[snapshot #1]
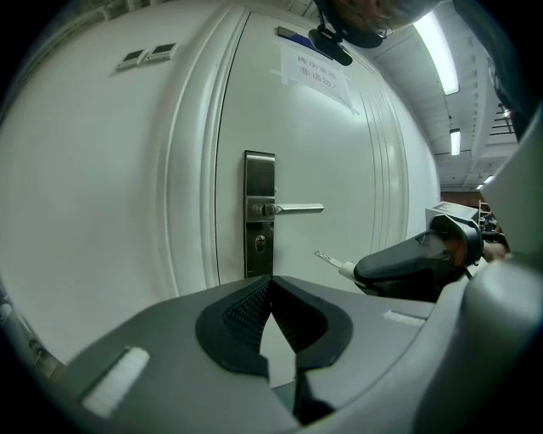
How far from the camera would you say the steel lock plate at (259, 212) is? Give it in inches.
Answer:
~11.5 in.
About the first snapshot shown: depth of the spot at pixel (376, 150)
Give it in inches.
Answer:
~17.5 in.
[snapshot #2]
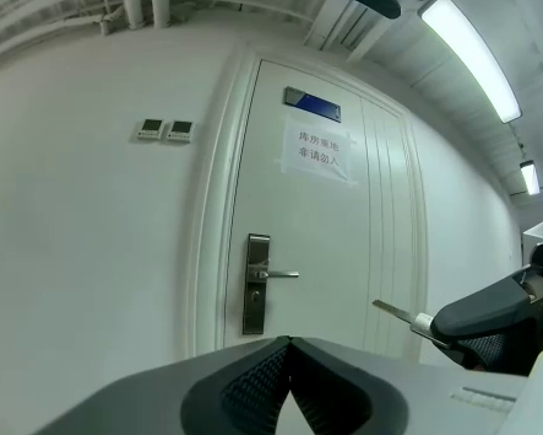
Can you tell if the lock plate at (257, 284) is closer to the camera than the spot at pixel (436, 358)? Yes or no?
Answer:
Yes.
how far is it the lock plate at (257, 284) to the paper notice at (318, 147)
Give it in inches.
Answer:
~22.6 in.
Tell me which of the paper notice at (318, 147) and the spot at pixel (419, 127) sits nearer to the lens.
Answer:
The paper notice at (318, 147).
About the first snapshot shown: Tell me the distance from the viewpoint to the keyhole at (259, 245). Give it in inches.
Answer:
~11.7 in.
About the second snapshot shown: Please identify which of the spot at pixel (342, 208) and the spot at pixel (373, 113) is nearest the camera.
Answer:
The spot at pixel (342, 208).
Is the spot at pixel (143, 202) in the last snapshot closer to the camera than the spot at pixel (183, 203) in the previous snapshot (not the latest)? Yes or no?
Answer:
No.
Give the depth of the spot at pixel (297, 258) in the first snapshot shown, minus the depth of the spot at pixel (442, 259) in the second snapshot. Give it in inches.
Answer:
-18.2 in.
